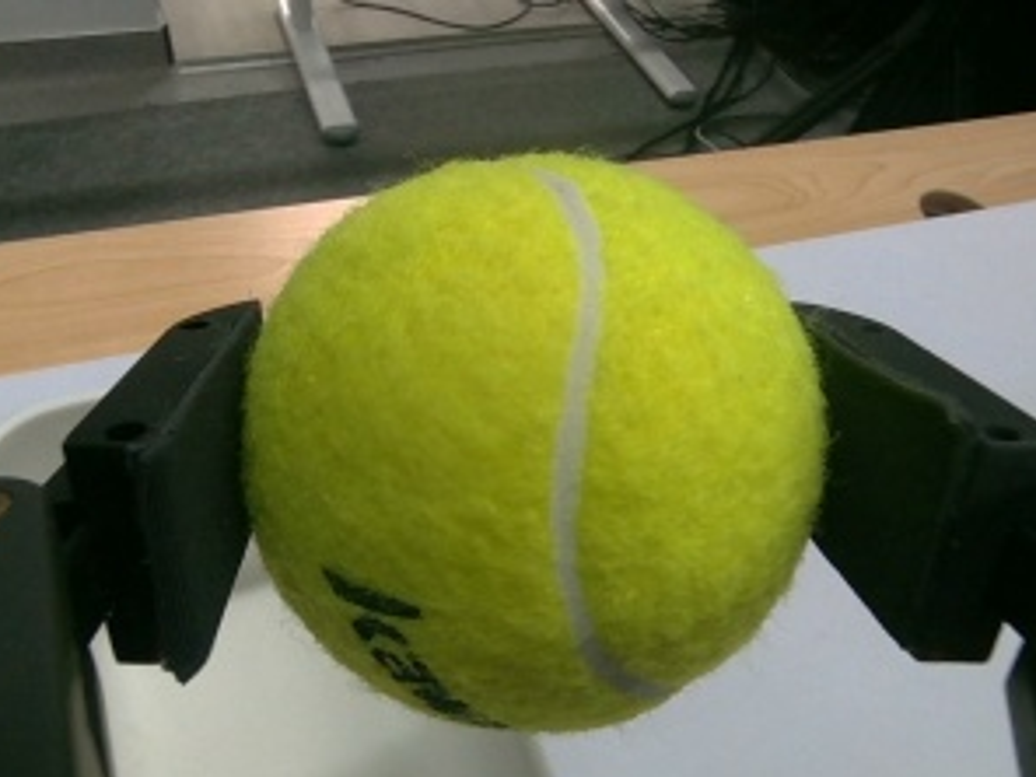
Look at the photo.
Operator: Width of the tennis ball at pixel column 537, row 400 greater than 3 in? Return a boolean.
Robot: False
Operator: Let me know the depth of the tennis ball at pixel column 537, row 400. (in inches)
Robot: 2.3 in.
